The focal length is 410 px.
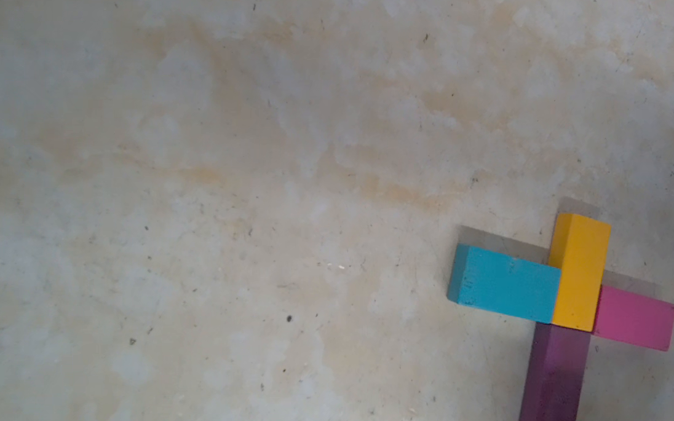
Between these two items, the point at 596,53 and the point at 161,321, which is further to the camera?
the point at 596,53

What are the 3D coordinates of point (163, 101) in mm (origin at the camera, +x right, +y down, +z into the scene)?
(-75, -45, 195)

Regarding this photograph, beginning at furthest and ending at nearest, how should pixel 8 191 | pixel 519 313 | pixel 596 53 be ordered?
pixel 596 53, pixel 519 313, pixel 8 191

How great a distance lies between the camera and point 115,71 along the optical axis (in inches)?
7.57

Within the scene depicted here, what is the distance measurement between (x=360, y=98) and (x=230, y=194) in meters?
0.078

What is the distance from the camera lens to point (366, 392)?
0.212 metres

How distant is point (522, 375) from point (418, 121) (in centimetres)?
14.8

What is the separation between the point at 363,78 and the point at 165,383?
0.534ft

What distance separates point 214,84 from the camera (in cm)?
19.9

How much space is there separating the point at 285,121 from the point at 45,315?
0.126m

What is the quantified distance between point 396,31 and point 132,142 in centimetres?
13.6

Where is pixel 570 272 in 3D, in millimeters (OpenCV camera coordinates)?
(132, 33, 217)

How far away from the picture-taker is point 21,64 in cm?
18.7

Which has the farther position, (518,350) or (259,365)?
(518,350)

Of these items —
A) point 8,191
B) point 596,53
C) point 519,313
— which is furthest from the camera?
point 596,53

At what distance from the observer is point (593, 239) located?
8.66 inches

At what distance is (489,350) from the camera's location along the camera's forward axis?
22.4 cm

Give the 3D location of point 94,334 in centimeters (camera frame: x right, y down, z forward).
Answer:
(-10.2, 5.0, 19.2)

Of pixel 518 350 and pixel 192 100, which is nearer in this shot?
pixel 192 100

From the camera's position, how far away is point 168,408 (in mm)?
197

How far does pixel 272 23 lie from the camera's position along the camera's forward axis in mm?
203

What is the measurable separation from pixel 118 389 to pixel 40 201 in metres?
0.081

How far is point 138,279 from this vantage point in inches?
7.64
